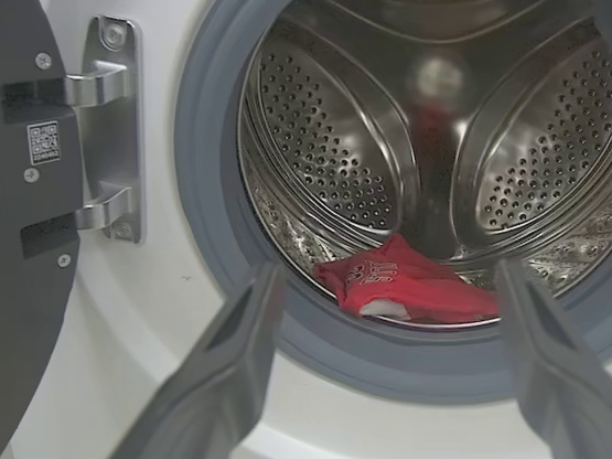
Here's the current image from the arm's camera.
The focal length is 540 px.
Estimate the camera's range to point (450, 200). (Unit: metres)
0.711 m.
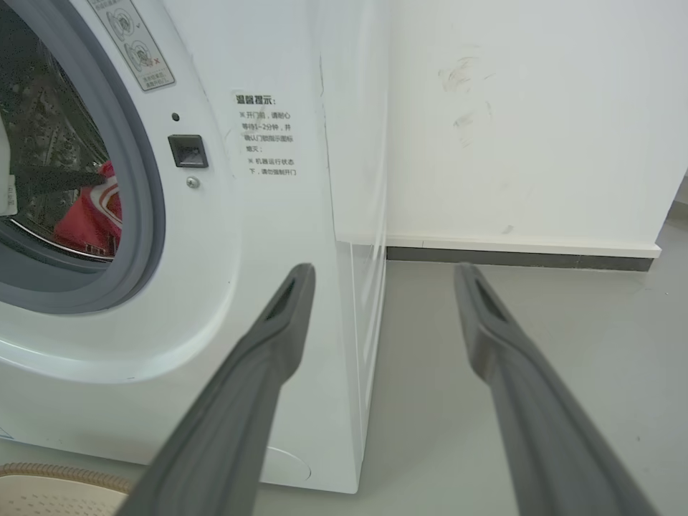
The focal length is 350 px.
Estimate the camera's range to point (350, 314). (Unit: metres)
0.310 m.
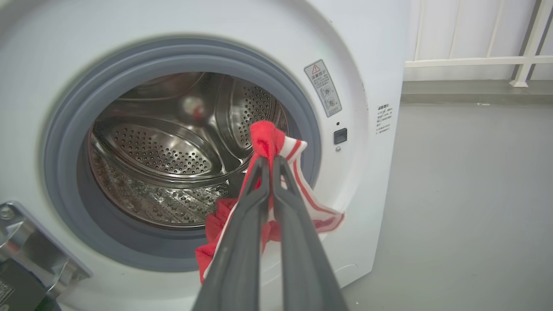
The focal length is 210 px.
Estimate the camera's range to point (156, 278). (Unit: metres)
0.334 m.
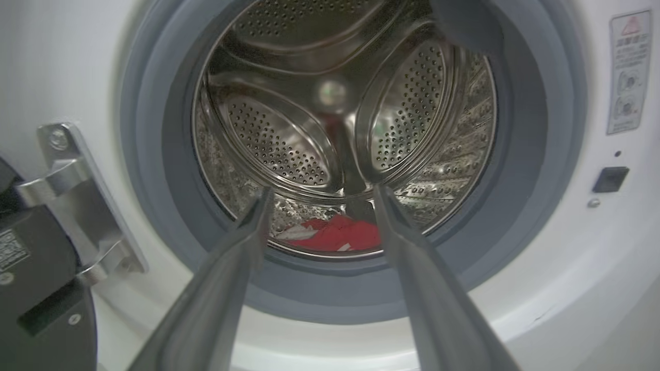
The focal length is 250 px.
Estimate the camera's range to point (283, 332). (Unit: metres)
0.289 m.
